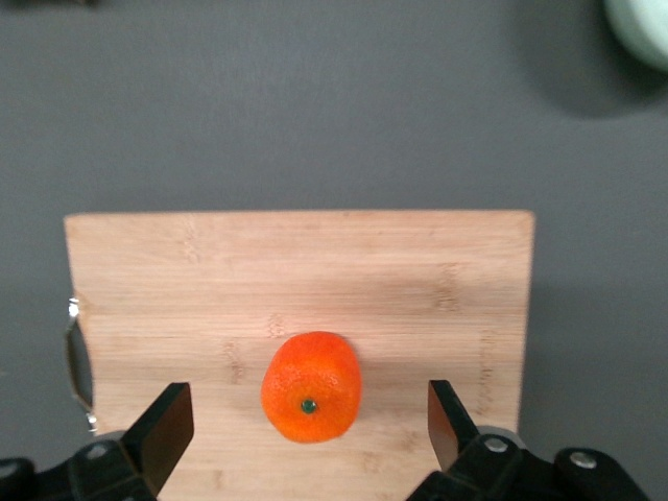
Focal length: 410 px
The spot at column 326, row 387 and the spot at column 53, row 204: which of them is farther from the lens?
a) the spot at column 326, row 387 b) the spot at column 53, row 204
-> b) the spot at column 53, row 204
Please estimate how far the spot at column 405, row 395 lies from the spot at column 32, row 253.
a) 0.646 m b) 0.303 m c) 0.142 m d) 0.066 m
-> b) 0.303 m
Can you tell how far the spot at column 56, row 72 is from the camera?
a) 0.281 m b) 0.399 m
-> a) 0.281 m
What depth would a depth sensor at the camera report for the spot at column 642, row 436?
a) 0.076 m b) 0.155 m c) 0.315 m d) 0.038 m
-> c) 0.315 m
